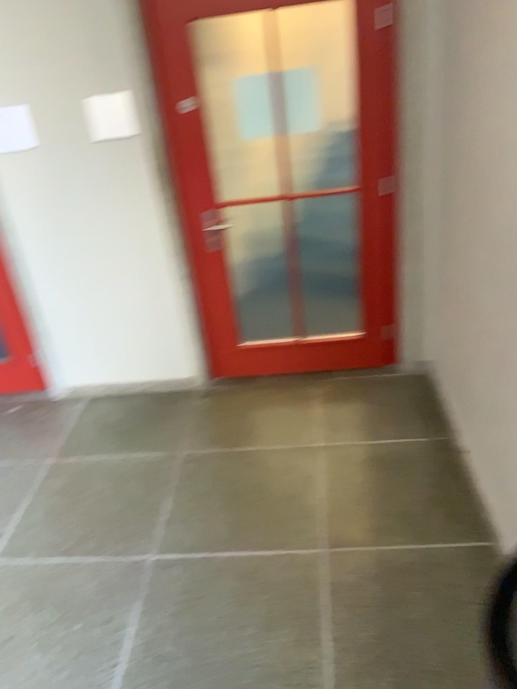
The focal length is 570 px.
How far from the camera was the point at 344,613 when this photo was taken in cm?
208

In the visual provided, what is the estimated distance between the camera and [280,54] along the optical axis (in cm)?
277

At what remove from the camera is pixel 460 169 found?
7.97 ft

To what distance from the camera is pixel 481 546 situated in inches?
89.4

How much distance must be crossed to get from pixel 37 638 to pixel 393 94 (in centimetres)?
284

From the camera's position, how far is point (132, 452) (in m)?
3.07

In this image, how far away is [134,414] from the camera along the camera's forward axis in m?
3.40

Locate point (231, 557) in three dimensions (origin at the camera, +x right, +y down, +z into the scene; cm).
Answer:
(-12, 89, 237)

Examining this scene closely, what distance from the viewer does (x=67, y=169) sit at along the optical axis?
3023 millimetres

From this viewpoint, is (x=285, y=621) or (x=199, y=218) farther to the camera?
(x=199, y=218)

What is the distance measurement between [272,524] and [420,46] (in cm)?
227

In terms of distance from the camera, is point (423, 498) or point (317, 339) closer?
point (423, 498)

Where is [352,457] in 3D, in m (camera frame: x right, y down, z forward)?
(0.46, 0.57, 2.83)

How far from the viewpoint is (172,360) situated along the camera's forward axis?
356cm

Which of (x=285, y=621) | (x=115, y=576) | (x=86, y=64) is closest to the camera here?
(x=285, y=621)

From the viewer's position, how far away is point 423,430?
116 inches

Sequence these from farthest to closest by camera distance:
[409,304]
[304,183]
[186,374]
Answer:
[186,374], [409,304], [304,183]

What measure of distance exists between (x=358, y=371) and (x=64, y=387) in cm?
185

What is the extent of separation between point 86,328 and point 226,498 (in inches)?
56.7

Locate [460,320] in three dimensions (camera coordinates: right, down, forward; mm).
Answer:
(908, -100, 2598)

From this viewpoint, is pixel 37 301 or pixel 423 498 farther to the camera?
pixel 37 301

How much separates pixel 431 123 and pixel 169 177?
133cm

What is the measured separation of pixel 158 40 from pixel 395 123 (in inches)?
48.1
